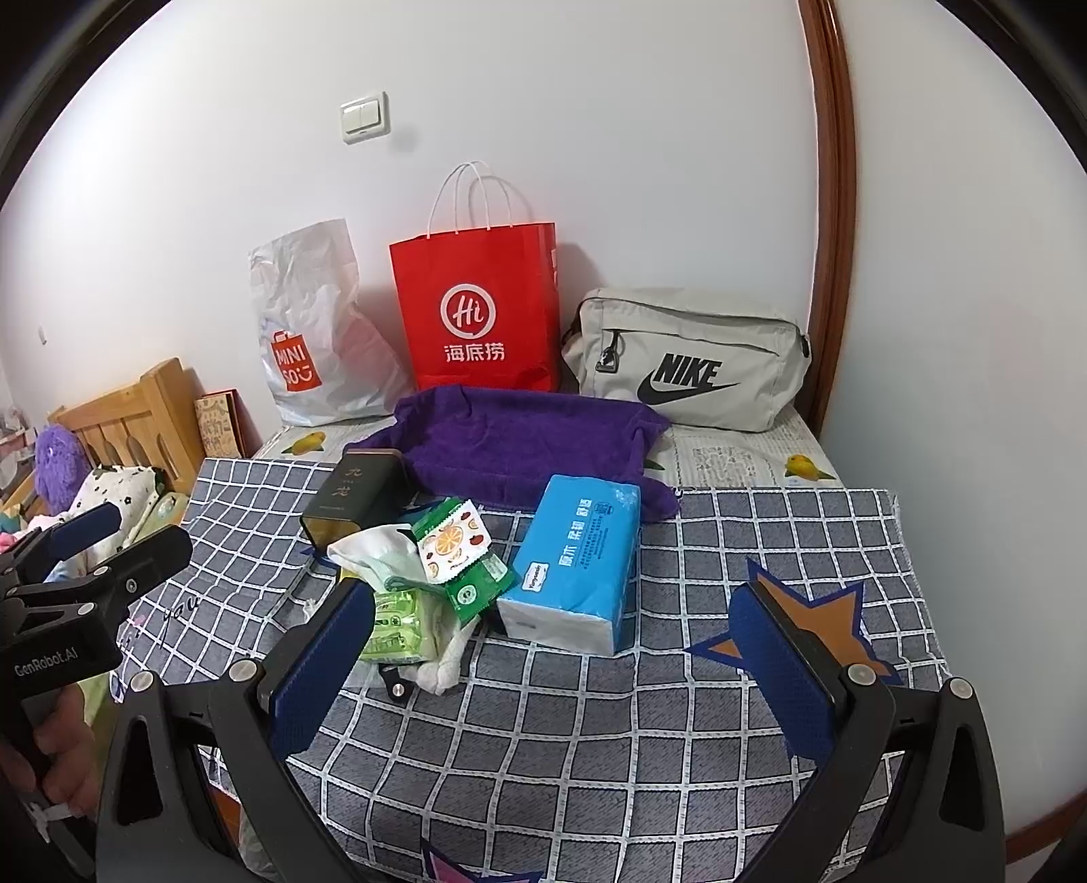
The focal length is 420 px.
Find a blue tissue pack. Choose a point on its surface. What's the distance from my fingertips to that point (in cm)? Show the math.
Where the fingertips would meet: pixel (555, 577), depth ≈ 12.9 cm
Blue tissue pack: pixel (575, 556), depth ≈ 31.8 cm
Ahead = object depth - fingertip depth = 31.8 - 12.9 = 18.9 cm
Right of the fingertips ≈ 1.7 cm
Down from the fingertips ≈ 3.6 cm
Total distance = sqrt(ahead^2 + right^2 + down^2) = sqrt(18.9^2 + 1.7^2 + 3.6^2) = 19.3 cm
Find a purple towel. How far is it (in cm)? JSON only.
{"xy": [488, 445], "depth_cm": 55.1}
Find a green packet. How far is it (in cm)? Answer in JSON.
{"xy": [488, 577], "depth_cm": 31.0}
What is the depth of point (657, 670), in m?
0.283
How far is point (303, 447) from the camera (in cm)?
58.5
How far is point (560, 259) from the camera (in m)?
0.637
